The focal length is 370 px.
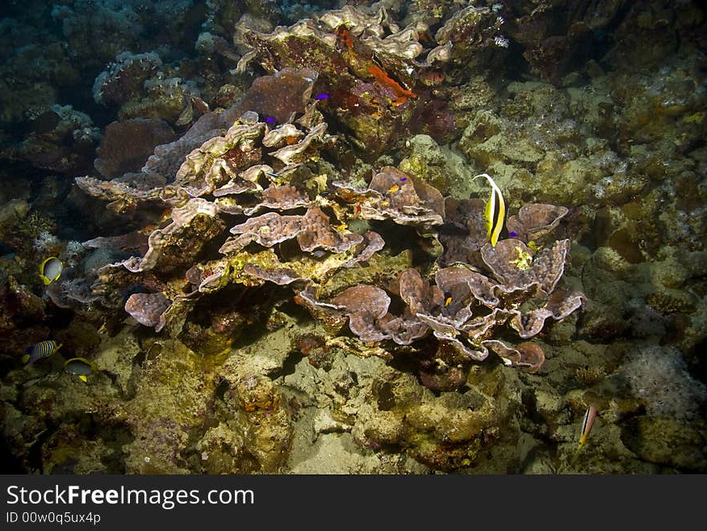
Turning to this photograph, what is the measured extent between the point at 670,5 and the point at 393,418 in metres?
7.65

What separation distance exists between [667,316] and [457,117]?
3.81m

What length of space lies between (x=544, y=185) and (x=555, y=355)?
2.37m

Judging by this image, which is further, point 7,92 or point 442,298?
point 7,92

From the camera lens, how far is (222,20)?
8508mm

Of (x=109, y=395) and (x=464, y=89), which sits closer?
(x=109, y=395)

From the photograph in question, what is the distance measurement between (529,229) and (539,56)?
387cm

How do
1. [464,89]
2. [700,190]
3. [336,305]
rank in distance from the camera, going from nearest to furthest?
1. [336,305]
2. [700,190]
3. [464,89]

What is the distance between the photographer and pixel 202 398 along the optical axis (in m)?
3.41

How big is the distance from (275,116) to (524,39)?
4492 mm

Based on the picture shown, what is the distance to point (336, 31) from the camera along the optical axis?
15.4ft

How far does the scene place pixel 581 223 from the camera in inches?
193

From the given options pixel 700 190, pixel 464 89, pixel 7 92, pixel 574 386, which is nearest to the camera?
pixel 574 386

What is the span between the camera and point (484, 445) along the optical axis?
3.23 m

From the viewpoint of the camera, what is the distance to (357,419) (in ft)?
11.1

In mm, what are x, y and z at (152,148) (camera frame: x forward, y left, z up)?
(5419, 2950, 1715)

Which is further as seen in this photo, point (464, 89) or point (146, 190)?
point (464, 89)

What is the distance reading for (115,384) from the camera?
358cm

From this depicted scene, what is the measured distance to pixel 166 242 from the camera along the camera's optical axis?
307 cm

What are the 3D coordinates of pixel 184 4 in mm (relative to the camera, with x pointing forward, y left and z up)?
(9755, 4458, 6876)

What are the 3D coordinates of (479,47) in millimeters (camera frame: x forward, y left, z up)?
(5585, -1892, 3286)

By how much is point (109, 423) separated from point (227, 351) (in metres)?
1.24

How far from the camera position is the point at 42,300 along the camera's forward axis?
140 inches
